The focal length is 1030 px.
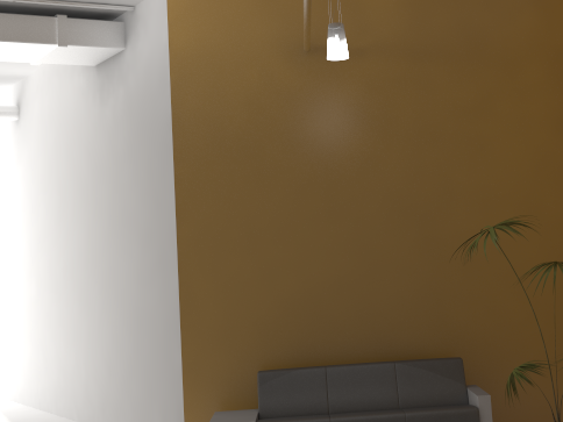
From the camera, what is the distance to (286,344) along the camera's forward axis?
9.93 meters

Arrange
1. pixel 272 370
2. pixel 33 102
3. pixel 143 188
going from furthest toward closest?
pixel 33 102, pixel 143 188, pixel 272 370

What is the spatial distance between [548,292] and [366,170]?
2.11 m

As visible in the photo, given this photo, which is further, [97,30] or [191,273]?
[97,30]

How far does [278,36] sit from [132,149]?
209 centimetres

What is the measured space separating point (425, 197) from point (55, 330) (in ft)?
18.7

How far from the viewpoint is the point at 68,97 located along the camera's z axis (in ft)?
42.2

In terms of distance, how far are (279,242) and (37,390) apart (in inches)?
221

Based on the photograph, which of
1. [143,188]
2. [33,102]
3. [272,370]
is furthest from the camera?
[33,102]

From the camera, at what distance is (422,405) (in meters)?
9.36

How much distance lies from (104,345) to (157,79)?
3257mm

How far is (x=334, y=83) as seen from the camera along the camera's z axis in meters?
10.0

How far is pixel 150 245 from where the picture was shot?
10.6 metres

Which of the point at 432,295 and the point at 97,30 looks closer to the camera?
the point at 432,295

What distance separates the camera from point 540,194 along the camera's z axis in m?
9.94

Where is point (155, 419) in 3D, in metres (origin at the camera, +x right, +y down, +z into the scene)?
(-1.24, 2.05, 10.54)

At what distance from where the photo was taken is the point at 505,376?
9870 mm

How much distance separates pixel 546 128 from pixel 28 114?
7.55m

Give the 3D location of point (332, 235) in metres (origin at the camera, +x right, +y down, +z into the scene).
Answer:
(0.49, 0.23, 9.97)

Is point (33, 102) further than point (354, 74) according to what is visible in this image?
Yes

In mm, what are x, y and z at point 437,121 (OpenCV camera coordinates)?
(1531, -874, 9994)

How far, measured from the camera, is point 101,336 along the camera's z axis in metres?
11.9

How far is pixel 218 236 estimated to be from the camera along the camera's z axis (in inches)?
394
